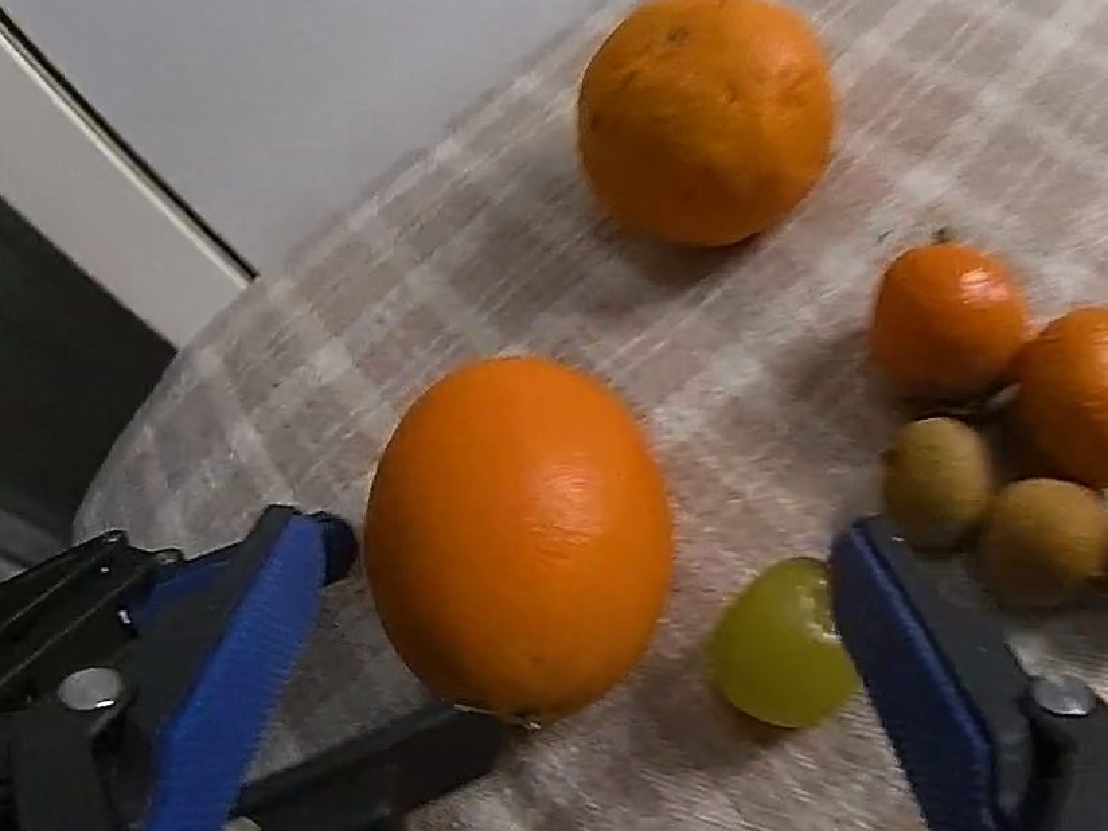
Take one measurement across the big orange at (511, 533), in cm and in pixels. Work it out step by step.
Actual span ≈ 5.9 cm
Edge pixels: (370, 495), (668, 576)
Span in the image = √((668 − 370)² + (576 − 495)²) = 309 px
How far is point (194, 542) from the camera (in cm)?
23.0
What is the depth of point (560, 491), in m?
0.14
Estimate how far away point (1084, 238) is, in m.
0.19
